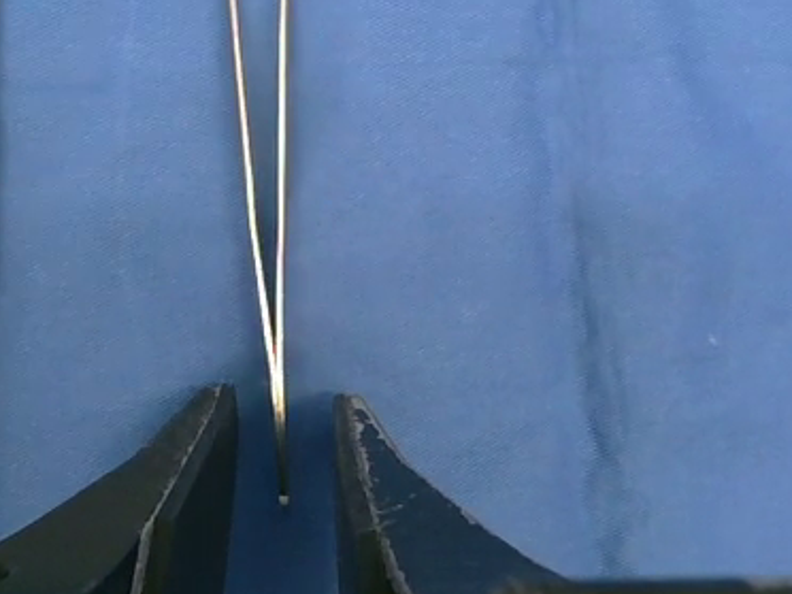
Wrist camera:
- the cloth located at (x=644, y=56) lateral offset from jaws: 7.1 cm right
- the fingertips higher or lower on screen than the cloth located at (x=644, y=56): lower
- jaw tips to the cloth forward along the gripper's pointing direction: 5.9 cm
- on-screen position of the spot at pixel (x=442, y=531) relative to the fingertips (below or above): below
